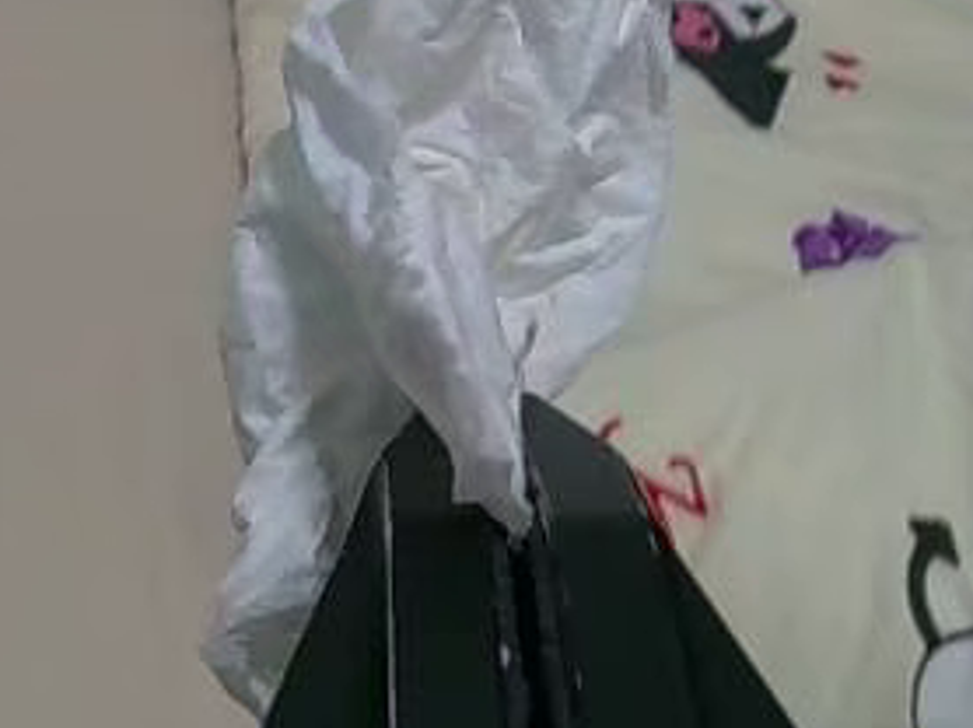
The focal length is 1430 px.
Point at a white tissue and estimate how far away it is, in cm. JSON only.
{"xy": [432, 78], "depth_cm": 11.8}
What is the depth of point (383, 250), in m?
0.100
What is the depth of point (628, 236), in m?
0.126
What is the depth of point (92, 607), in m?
0.560
